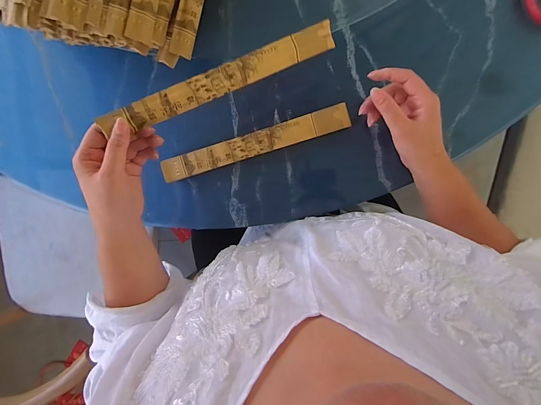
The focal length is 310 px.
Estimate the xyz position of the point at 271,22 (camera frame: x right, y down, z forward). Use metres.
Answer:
(0.001, -0.246, 0.423)

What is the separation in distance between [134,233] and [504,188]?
0.804 metres

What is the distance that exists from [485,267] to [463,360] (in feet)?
0.327

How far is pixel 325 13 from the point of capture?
1.354ft

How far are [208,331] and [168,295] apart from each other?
0.152m

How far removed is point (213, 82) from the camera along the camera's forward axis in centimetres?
32.0

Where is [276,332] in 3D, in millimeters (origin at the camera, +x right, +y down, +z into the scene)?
(4, 105, 248)

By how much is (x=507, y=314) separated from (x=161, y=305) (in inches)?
14.25

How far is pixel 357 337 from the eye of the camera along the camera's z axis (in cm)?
22.5

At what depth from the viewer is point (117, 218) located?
1.078 feet

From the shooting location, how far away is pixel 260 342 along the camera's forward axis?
24.7 centimetres

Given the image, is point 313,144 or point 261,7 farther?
point 313,144

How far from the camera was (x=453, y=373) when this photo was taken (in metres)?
0.191

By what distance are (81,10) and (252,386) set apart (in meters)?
0.424

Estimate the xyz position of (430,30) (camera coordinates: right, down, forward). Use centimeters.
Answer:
(21.3, -22.9, 41.1)

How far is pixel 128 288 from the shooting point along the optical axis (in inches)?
14.64

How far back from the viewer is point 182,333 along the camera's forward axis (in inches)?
11.21

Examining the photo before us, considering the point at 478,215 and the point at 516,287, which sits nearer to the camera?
the point at 516,287

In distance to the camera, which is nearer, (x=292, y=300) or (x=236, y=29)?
(x=292, y=300)

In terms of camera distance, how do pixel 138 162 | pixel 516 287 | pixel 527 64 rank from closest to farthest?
1. pixel 516 287
2. pixel 138 162
3. pixel 527 64

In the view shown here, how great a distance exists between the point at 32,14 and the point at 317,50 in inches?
12.61

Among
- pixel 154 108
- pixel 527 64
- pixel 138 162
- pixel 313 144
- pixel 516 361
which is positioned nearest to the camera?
pixel 516 361

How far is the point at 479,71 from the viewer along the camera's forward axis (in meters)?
0.400
